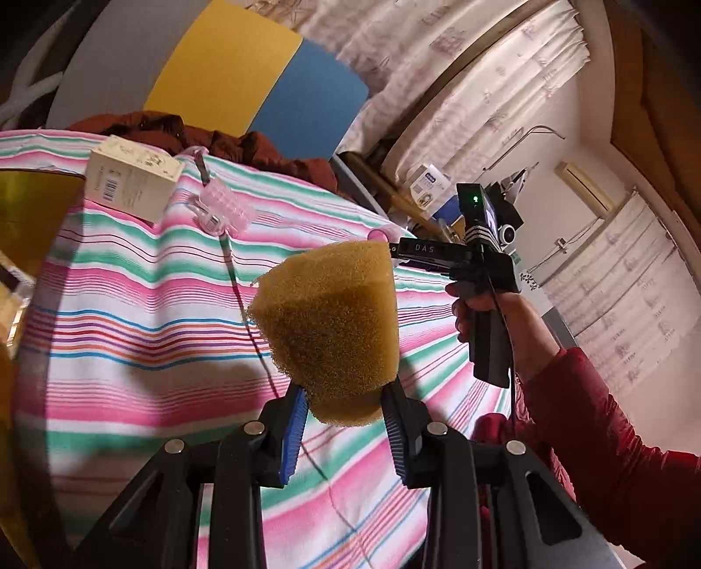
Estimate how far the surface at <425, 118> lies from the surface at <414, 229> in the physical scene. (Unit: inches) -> roughly 24.2 in
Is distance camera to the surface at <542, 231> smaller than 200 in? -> yes
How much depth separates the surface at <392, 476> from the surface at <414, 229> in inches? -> roughly 47.9 in
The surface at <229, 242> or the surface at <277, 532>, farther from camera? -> the surface at <229, 242>
